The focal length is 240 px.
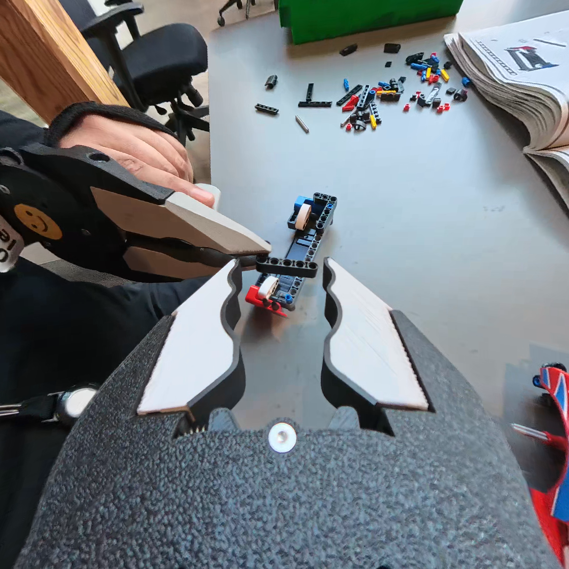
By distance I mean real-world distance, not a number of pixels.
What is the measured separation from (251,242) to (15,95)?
144.71 inches

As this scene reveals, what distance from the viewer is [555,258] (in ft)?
0.641

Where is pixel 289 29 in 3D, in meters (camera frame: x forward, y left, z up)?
(0.462, -0.010, 0.494)

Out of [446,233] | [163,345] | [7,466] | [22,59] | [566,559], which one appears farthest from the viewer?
[22,59]

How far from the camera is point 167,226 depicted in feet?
0.453

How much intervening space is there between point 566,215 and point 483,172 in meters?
0.077

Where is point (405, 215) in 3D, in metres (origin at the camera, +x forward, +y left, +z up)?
(0.237, -0.121, 0.068)

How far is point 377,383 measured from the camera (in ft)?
0.221

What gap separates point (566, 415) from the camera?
12.1 centimetres

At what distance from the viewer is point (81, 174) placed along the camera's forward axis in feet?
0.404

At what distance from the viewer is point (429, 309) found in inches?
7.66

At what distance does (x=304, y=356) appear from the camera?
0.194 meters

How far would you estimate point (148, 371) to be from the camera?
0.229ft

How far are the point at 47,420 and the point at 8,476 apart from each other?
1.19 inches

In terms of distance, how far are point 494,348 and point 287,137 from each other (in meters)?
0.322

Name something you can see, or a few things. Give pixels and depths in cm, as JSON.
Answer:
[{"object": "chassis", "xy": [303, 246], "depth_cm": 21.7}, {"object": "table", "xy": [431, 246], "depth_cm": 21.9}]

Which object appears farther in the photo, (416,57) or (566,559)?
(416,57)

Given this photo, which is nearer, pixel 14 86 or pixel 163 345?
pixel 163 345
